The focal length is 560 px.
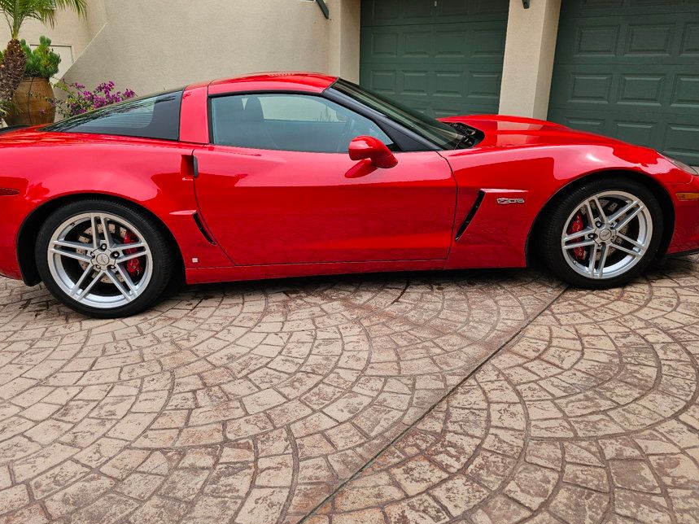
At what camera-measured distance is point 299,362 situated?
2.88 meters

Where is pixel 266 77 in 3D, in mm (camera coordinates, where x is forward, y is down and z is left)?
(3705, -1225, 552)

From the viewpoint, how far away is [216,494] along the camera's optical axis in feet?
6.69

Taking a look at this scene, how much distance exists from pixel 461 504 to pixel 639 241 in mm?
2381

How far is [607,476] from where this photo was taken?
2.08 metres

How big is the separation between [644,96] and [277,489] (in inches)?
311

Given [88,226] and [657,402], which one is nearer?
[657,402]

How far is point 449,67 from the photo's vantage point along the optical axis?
30.9ft

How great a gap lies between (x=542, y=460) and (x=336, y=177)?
6.26ft

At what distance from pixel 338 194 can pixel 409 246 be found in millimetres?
554

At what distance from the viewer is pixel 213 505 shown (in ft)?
6.52

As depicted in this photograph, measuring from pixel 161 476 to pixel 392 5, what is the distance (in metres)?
9.49

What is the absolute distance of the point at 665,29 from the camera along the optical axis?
24.5 ft

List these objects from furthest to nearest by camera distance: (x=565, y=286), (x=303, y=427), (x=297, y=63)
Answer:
(x=297, y=63) → (x=565, y=286) → (x=303, y=427)

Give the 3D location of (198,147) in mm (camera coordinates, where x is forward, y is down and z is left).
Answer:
(3373, -691, 915)

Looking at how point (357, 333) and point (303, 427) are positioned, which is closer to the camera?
point (303, 427)

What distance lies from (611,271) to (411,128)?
5.17ft

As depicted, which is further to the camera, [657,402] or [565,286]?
[565,286]

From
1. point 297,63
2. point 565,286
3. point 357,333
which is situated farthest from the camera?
point 297,63

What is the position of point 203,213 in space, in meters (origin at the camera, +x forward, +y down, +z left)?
(3.35, -0.29, 0.88)

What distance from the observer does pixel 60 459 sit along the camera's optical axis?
2.22m

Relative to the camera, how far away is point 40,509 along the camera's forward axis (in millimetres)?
1973

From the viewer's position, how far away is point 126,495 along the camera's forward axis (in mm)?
2032
